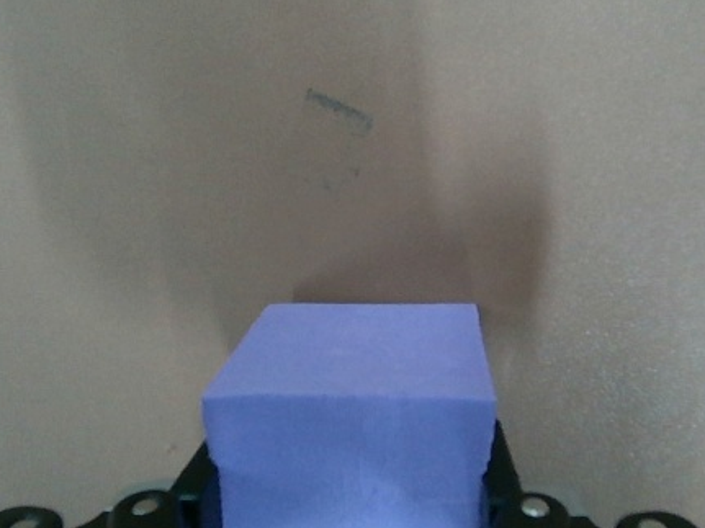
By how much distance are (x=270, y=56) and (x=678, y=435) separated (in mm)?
156

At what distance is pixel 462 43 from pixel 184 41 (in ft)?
0.250

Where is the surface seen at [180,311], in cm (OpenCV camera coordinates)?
(-5.1, 1.4, 19.6)

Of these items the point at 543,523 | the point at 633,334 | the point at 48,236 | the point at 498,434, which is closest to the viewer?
the point at 543,523

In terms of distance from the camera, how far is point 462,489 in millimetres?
127

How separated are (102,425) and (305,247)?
3.61 inches

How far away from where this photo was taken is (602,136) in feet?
0.526

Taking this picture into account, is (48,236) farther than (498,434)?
Yes

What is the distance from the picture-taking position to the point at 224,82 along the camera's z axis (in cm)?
17.6

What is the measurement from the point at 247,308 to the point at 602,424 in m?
0.109

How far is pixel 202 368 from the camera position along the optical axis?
199 millimetres

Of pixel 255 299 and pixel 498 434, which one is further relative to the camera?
pixel 255 299

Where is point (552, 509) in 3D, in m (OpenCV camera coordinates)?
(0.036, 0.044, 0.114)

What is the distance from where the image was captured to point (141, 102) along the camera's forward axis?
18.2 cm

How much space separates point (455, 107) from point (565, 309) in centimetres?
6.4

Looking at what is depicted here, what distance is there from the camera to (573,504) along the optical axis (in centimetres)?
18.7

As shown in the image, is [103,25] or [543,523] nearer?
[543,523]

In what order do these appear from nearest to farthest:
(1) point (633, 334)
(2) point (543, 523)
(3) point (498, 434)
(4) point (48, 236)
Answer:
(2) point (543, 523) → (3) point (498, 434) → (1) point (633, 334) → (4) point (48, 236)

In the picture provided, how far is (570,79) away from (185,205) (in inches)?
4.43

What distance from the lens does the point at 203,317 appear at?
195 millimetres

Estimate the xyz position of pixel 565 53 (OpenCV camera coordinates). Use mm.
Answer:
(55, -54, 157)

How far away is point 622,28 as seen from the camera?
0.502 feet

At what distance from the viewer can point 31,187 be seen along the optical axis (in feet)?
0.638
